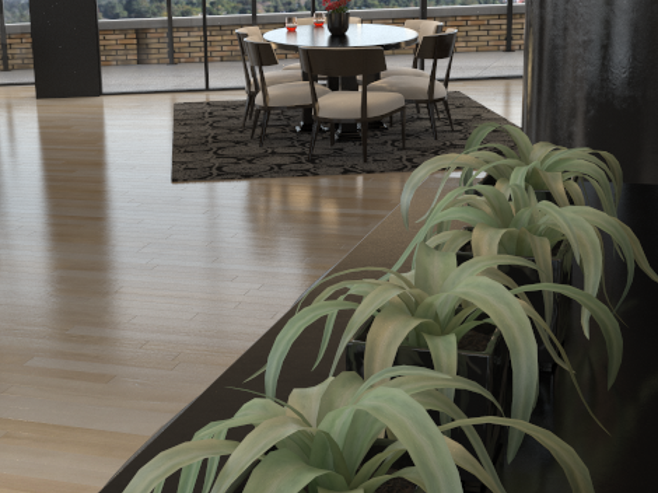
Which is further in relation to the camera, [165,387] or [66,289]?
[66,289]

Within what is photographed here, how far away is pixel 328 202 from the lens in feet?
24.6

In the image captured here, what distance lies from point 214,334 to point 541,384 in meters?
3.62

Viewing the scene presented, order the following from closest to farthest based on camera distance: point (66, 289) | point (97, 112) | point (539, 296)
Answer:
1. point (539, 296)
2. point (66, 289)
3. point (97, 112)

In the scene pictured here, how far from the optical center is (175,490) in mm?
1277

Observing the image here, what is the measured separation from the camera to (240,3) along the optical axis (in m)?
12.5

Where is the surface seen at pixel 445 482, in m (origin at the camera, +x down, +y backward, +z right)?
(0.16, -0.86, 0.08)

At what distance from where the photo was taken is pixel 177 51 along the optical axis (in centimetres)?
1257

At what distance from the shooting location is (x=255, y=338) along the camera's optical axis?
506 centimetres

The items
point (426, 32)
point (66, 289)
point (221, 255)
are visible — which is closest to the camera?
point (66, 289)

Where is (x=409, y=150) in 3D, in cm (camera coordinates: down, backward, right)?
(-69, -905, 57)

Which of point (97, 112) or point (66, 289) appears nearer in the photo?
point (66, 289)

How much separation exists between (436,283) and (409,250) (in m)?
0.39

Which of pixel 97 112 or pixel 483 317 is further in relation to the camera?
pixel 97 112

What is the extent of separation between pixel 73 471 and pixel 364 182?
4.50 metres

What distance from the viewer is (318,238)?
6648mm

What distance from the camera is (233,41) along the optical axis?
1260 centimetres

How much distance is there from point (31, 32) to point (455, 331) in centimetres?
1162

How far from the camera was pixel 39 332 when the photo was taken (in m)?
5.15

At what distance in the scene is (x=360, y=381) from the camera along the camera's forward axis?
1.07 m

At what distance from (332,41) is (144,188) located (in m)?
2.11

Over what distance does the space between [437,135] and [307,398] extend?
8.69 m

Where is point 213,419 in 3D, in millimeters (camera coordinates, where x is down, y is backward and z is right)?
(206, -1464, -138)
